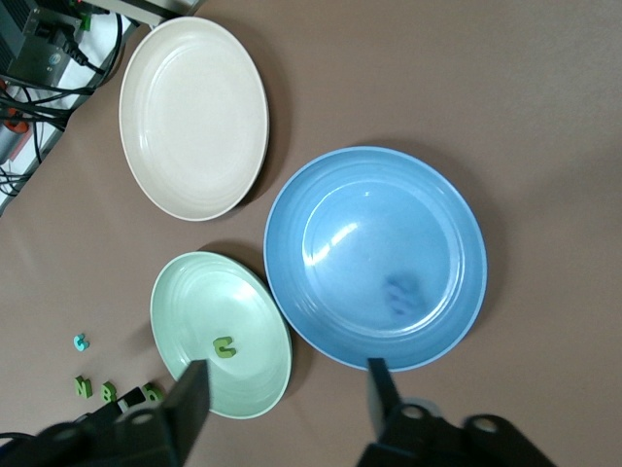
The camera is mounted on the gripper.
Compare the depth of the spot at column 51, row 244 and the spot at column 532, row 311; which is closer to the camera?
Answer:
spot at column 532, row 311
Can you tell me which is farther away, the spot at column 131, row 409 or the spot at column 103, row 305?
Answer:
spot at column 103, row 305
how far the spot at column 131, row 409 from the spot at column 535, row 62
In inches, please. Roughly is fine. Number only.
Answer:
21
